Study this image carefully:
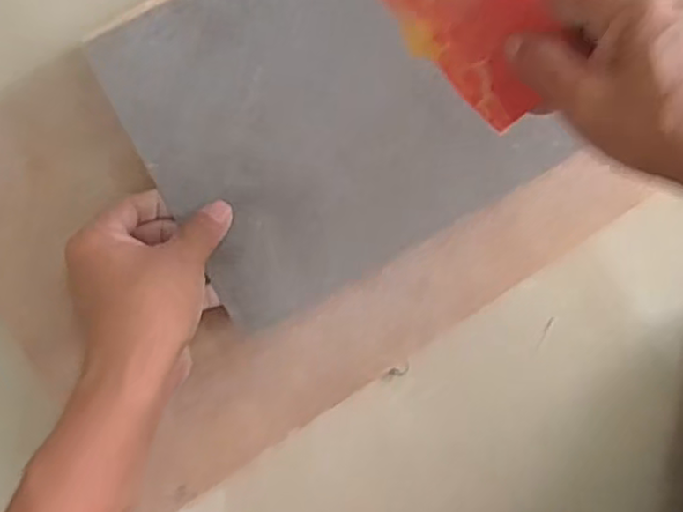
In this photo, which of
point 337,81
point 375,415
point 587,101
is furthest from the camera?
point 375,415

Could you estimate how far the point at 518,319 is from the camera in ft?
1.622

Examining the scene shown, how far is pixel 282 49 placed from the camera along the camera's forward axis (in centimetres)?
43.9

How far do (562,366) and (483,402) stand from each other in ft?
0.204

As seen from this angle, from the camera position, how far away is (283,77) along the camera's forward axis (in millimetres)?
438

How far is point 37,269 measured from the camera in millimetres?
471

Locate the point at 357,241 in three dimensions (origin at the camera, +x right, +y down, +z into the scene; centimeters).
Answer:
(1.1, -1.1, 45.9)

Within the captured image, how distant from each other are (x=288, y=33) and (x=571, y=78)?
0.202m

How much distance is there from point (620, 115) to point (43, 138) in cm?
36.3

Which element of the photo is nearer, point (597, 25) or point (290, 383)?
point (597, 25)

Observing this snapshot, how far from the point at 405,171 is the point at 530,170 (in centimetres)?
8.4

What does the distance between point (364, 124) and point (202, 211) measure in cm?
11.5

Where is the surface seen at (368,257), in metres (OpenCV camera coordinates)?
(0.019, 0.000, 0.463)

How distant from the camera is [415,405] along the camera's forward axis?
507 mm

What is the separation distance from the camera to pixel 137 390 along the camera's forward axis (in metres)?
0.346

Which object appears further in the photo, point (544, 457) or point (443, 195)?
point (544, 457)

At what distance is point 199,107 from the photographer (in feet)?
1.435

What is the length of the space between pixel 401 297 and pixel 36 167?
0.257m

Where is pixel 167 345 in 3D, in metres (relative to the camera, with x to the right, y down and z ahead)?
(-0.086, 0.044, 0.361)

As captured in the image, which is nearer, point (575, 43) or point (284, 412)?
point (575, 43)

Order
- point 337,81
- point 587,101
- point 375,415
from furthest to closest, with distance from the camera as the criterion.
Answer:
point 375,415 → point 337,81 → point 587,101

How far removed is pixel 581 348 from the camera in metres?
0.502

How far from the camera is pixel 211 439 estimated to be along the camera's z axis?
0.480 meters
